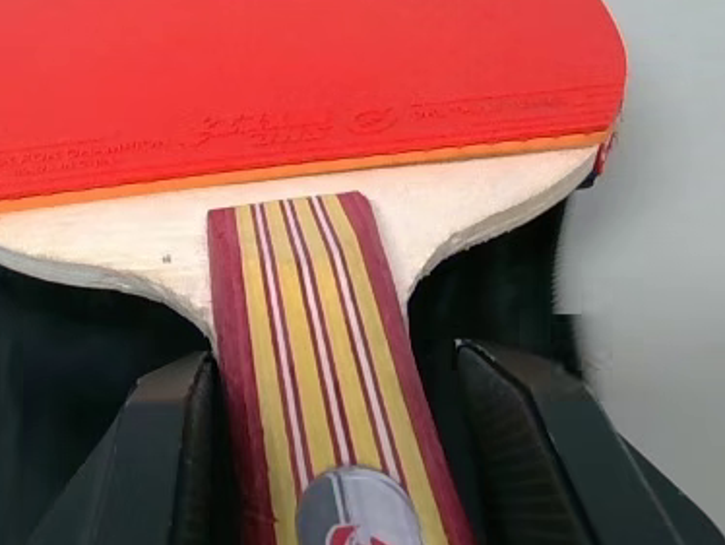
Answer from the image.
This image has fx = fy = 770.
1. Q: distance between the table tennis paddle located at column 262, row 47 and the surface at column 592, row 8?
Around 0.06 meters.
2. Let me know the depth of the surface at column 159, row 196.
The surface at column 159, row 196 sits about 0.12 meters away.
3. Of the surface at column 472, row 423 and the table tennis paddle located at column 262, row 47, which sits deeper in the scene?
the table tennis paddle located at column 262, row 47
